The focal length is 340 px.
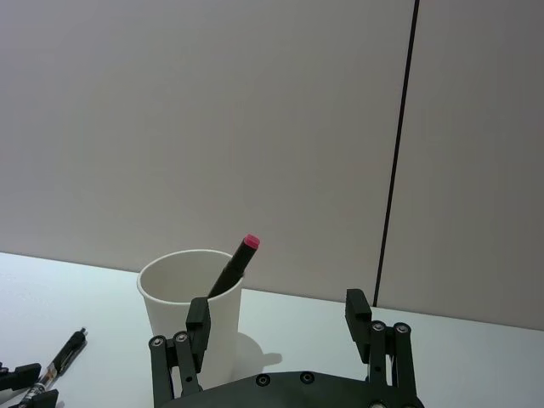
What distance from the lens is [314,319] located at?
39.9 cm

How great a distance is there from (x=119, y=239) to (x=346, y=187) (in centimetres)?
33.2

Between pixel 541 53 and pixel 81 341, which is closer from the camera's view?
pixel 541 53

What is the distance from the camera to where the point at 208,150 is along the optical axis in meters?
0.396

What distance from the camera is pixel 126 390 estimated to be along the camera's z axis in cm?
31.1

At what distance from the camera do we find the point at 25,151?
0.466m

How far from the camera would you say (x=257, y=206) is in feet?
1.341

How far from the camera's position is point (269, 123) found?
36.5cm

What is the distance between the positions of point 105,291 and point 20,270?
0.152 m

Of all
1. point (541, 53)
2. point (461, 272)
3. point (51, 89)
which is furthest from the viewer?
point (51, 89)

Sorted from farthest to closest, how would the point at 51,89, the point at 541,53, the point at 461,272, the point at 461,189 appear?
the point at 51,89 → the point at 461,272 → the point at 461,189 → the point at 541,53

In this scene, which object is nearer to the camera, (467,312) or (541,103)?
(541,103)

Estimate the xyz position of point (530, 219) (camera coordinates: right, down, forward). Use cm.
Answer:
(26.2, 1.5, 33.1)

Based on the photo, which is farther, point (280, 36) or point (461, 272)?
point (461, 272)

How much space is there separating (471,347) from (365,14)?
351 mm

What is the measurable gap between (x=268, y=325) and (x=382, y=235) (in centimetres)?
16.8

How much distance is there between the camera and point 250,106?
0.363 m

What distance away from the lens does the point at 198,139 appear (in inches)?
15.51

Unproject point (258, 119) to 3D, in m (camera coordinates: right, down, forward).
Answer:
(-0.011, -0.093, 0.366)

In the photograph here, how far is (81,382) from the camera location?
318mm

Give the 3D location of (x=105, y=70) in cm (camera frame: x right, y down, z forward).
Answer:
(-19.2, -15.7, 39.0)

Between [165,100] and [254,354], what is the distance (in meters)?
0.299
